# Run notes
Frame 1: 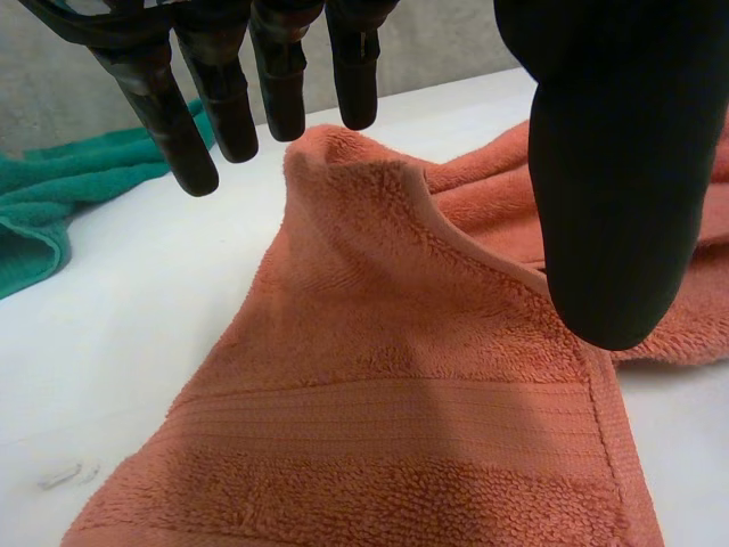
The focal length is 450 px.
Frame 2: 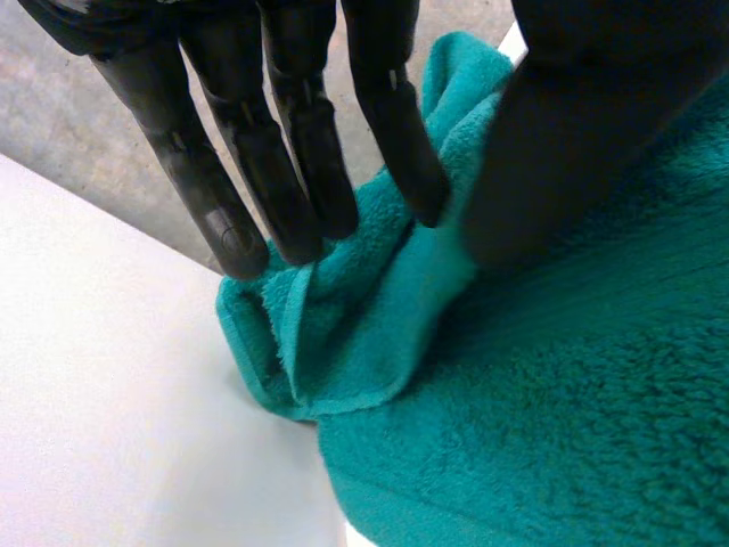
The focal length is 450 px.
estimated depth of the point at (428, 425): 6 inches.
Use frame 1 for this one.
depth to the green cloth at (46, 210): 15 inches.
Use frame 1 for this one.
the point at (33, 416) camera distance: 8 inches.
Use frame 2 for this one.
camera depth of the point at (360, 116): 17 inches.
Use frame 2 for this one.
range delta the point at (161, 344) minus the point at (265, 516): 3 inches.
